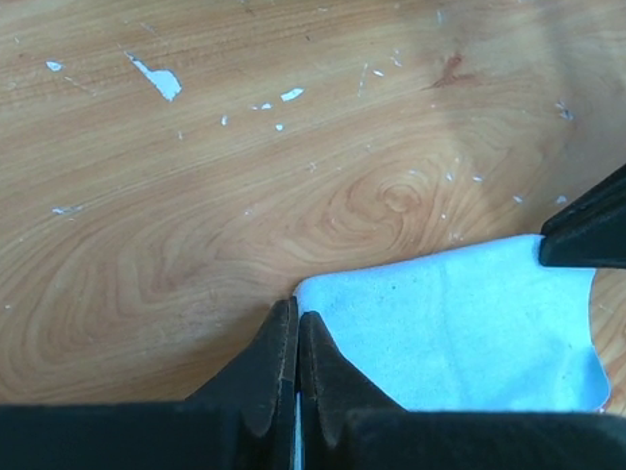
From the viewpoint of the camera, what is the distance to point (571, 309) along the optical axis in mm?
199

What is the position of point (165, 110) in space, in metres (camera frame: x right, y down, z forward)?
(-0.042, -0.036, 0.151)

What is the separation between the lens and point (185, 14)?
162mm

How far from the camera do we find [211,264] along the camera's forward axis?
146 mm

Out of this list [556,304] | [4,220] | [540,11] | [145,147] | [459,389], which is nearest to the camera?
[4,220]

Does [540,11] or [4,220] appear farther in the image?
[540,11]

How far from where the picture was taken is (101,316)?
0.130 metres

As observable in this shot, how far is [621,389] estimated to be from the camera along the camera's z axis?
0.212m

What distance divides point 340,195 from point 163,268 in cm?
6.2

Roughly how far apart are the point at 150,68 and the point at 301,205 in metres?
0.060

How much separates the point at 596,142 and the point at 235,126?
0.576 feet

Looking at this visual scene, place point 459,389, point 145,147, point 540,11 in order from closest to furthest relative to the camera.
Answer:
1. point 145,147
2. point 459,389
3. point 540,11

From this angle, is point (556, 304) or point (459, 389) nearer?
point (459, 389)

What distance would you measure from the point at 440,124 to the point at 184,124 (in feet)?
0.322

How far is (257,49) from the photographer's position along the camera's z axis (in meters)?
0.171

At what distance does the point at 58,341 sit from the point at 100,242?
2.6 cm

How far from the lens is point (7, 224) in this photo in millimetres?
125

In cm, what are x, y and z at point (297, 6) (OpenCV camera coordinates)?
(-0.5, -7.8, 18.3)

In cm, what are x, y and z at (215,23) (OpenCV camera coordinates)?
(-3.1, -6.6, 16.6)

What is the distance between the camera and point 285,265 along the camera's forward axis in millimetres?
157

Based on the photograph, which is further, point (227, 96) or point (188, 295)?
point (227, 96)

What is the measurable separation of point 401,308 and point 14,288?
110 mm

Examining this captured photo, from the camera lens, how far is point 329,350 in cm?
10.8
